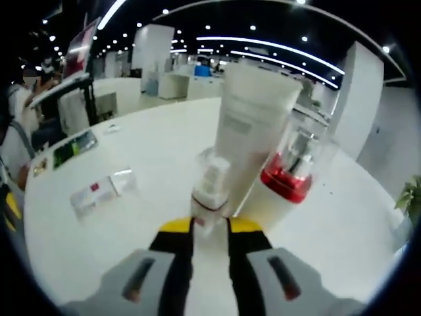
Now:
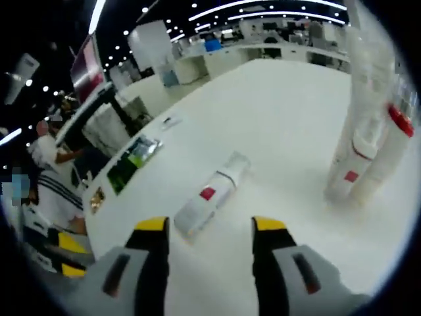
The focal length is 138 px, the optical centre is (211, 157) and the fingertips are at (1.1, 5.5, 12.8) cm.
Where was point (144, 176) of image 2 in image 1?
[74, 163]
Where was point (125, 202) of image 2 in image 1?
[55, 177]
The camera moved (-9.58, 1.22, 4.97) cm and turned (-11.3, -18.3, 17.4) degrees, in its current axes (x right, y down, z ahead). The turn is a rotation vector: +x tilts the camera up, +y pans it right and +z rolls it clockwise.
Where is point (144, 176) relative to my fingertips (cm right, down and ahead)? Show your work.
Same point in image 1: (74, 163)
Lens distortion: too large to triangulate
Estimated depth ≈ 24.2 cm
Right of the camera ≈ -12.8 cm
Down from the camera ≈ 3.7 cm
From the fingertips = (right, down, depth) - fingertips = (-12.8, 3.7, 24.2) - (1.1, 5.5, 12.8) = (-13.9, -1.8, 11.4) cm
If I closed now, would that point be between the fingertips? no
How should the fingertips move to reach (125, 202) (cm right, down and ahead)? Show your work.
Same point in image 1: (55, 177)
Lens distortion: too large to triangulate
Estimated depth ≈ 21.0 cm
Right of the camera ≈ -15.9 cm
Down from the camera ≈ 8.4 cm
From the fingertips = (right, down, depth) - fingertips = (-15.9, 8.4, 21.0) - (1.1, 5.5, 12.8) = (-17.0, 2.9, 8.2) cm
If I closed now, would that point be between the fingertips? no
